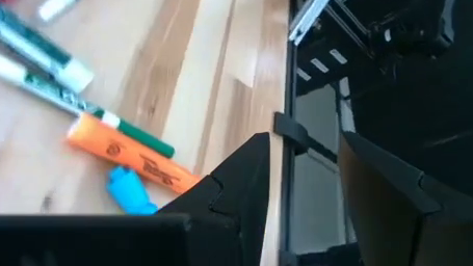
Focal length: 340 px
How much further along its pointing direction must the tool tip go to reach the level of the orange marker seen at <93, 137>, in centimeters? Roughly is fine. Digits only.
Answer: 9
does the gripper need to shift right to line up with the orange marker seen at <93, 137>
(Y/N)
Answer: N
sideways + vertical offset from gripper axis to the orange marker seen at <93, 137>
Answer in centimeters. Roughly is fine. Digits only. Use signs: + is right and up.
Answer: -12, -4
